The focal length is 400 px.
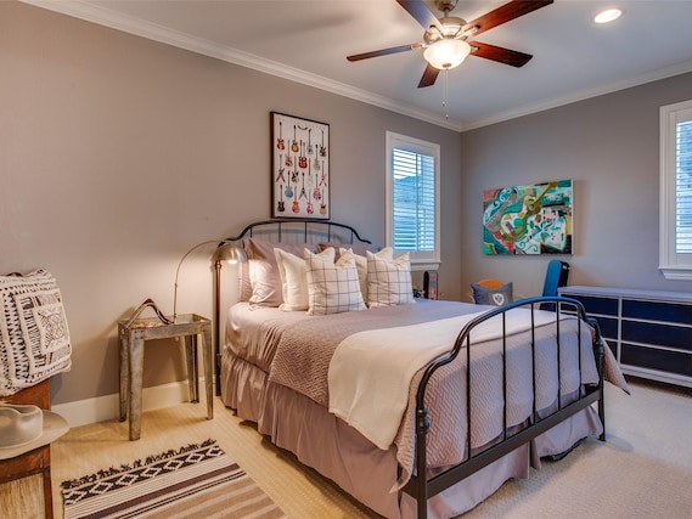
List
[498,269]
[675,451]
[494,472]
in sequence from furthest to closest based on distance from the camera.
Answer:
[498,269]
[675,451]
[494,472]

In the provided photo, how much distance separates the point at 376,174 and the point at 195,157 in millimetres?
1863

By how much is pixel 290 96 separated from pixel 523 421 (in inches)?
119

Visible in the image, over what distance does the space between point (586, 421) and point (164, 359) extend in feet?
9.13

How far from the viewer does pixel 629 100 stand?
12.3 feet

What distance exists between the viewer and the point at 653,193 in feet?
11.8

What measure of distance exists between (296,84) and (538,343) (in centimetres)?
287

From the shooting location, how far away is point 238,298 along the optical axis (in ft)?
10.5

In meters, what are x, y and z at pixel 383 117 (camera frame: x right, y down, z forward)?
(0.40, -1.50, 4.22)

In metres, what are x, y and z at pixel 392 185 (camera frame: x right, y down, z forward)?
(0.50, -0.80, 4.31)

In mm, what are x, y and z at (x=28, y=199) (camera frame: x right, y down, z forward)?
(-1897, -356, 2374)

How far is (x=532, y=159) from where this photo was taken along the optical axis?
444 centimetres

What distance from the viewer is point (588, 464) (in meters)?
2.12

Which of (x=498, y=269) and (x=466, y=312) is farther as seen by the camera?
(x=498, y=269)

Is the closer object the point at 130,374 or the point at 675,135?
the point at 130,374

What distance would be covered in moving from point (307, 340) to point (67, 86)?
2.20m

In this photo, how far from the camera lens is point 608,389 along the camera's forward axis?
10.8 ft

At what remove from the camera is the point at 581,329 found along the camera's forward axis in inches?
89.8

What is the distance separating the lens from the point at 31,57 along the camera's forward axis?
2.38m

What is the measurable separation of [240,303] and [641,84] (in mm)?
4037

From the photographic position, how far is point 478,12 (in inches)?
104

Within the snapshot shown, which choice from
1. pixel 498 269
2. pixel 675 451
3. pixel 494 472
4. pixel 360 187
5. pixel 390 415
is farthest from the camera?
pixel 498 269
